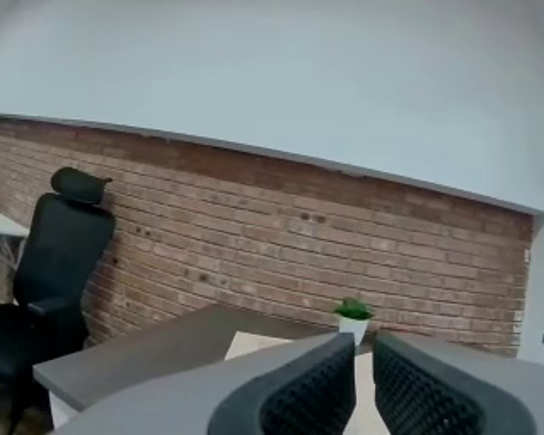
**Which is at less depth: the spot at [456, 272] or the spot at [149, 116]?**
the spot at [456, 272]

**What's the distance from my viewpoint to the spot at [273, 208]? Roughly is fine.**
approximately 47 inches

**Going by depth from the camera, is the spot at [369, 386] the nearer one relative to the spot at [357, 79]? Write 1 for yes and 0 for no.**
1

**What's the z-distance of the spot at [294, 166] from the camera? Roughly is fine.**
approximately 47 inches

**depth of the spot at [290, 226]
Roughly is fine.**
approximately 45 inches

